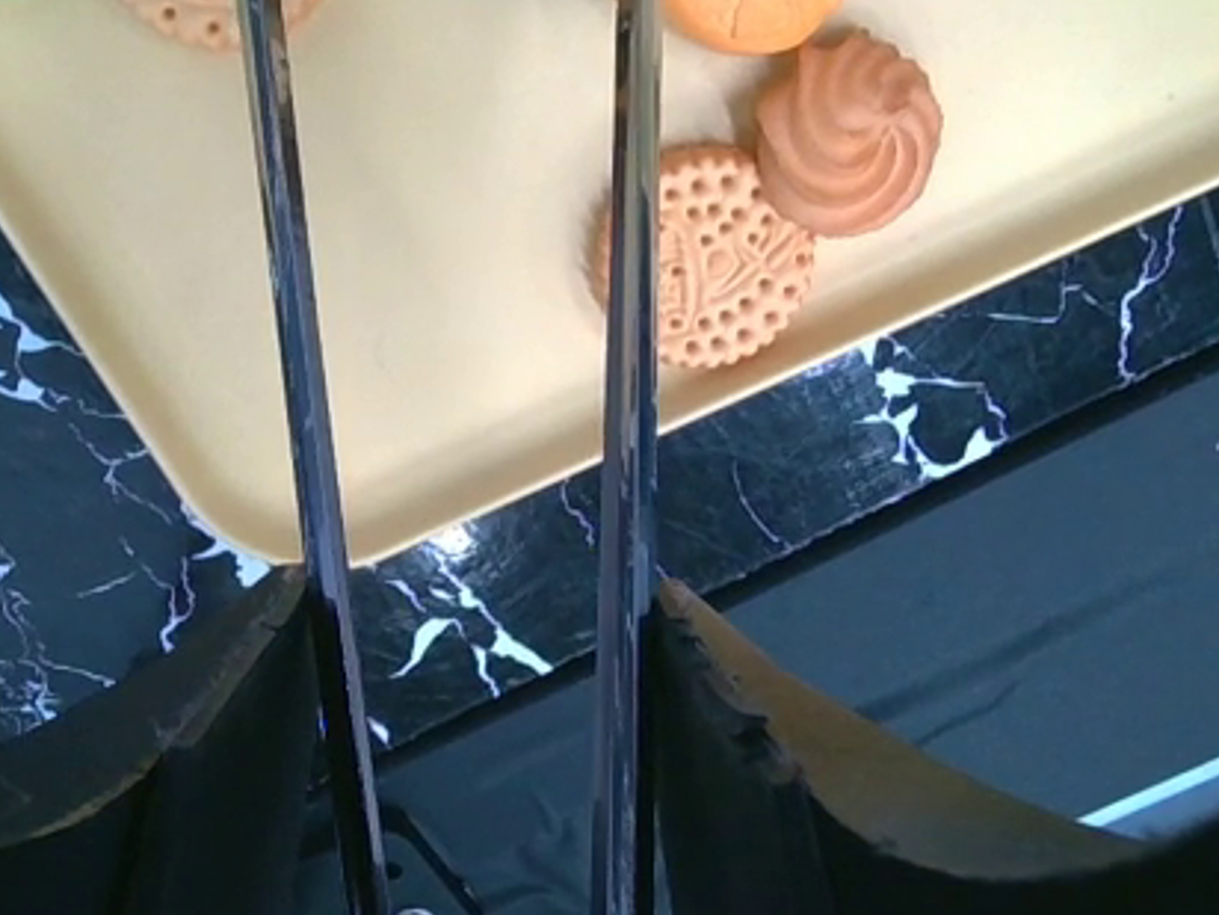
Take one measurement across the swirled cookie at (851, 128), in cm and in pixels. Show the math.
Actual size ~ 4.0 cm
Opposite edges: (772, 208), (915, 65)
Size in pixels = sqrt((915 - 772)**2 + (208 - 65)**2) = 202 px
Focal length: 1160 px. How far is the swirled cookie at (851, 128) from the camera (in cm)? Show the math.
Depth = focal length * actual size / size in pixels = 1160 * 4.0 / 202 = 23.0 cm
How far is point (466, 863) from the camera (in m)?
0.333
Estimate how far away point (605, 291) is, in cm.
25.5
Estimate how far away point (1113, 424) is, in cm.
28.6
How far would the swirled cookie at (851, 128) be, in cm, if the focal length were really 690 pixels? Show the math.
Depth = focal length * actual size / size in pixels = 690 * 4.0 / 202 = 13.7 cm
